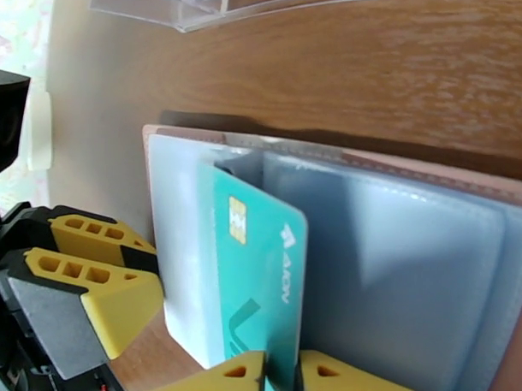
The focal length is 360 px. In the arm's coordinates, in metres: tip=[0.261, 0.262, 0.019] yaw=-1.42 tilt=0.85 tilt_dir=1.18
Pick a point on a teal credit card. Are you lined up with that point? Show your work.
Teal credit card: pixel (257, 268)
Spot straight below the gripper: (302, 354)
Gap right in the picture ~ -0.006 m
Gap up in the picture ~ 0.027 m
Picture right, in the arm's axes = (cos(yaw), sin(yaw)) = (cos(-1.42), sin(-1.42)) = (0.150, -0.989)
Picture up, in the arm's axes = (-sin(yaw), cos(yaw)) = (0.989, 0.150)
Move = gap right * picture right + gap up * picture up = -0.006 * (0.150, -0.989) + 0.027 * (0.989, 0.150) = (0.026, 0.010) m
New position = tip + move = (0.261, 0.262) + (0.026, 0.010) = (0.287, 0.272) m
Length of the move = sqrt(0.026**2 + 0.010**2) = 0.028 m
Lined up (within 0.02 m)? 0.028 >= 0.02, so no
